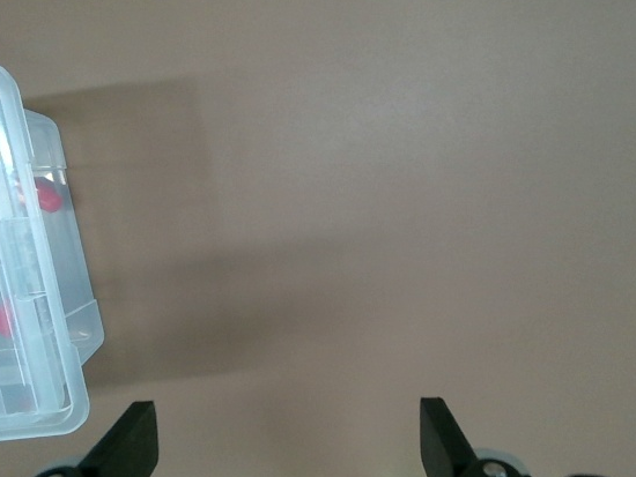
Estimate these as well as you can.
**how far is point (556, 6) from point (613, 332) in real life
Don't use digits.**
forty-five centimetres

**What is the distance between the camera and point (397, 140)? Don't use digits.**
sixty centimetres

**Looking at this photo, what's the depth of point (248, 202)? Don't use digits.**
sixty-two centimetres

